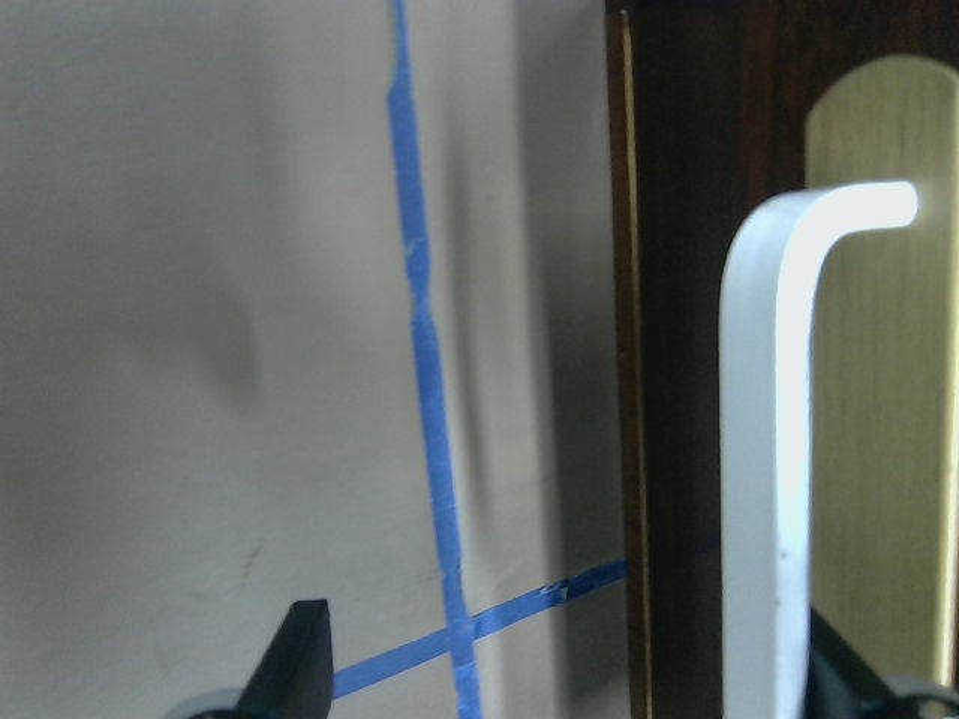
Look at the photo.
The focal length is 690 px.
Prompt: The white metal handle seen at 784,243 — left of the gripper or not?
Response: Nope.

